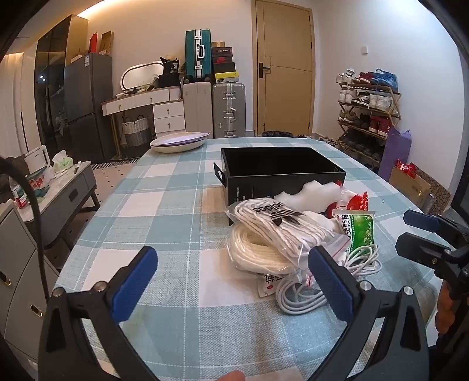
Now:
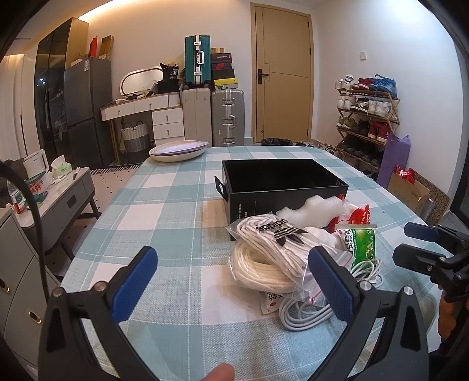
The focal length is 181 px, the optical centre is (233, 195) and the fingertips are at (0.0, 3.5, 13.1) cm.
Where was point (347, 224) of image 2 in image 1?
[345, 209]
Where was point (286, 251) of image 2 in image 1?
[282, 231]
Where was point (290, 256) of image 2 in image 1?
[286, 235]
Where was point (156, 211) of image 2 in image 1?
[156, 199]
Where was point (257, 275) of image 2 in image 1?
[254, 256]
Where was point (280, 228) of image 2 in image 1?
[277, 210]
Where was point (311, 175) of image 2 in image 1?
[309, 163]
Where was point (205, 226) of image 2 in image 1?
[204, 212]
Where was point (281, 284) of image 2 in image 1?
[278, 264]
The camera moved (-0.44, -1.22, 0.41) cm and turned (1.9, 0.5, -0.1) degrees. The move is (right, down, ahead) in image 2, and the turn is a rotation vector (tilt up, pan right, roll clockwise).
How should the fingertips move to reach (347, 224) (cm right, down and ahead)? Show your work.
Match in image 1: (345, 209)
Lens distortion: too large to triangulate
Depth ≈ 22.0 cm
Right of the camera ≈ 16.5 cm
Down from the camera ≈ 4.2 cm
From the fingertips = (right, down, depth) - fingertips = (16.5, 4.2, 22.0) - (0.0, 3.5, 13.1) = (16.5, 0.7, 8.9) cm
Would closing now pinch that exact spot? no
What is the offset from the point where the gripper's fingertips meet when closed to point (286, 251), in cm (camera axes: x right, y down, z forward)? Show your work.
Match in image 1: (282, 231)
Lens distortion: too large to triangulate
Depth ≈ 14.5 cm
Right of the camera ≈ 4.6 cm
Down from the camera ≈ 4.8 cm
From the fingertips = (right, down, depth) - fingertips = (4.6, 4.8, 14.5) - (0.0, 3.5, 13.1) = (4.6, 1.3, 1.4) cm
Would closing now pinch that exact spot? maybe
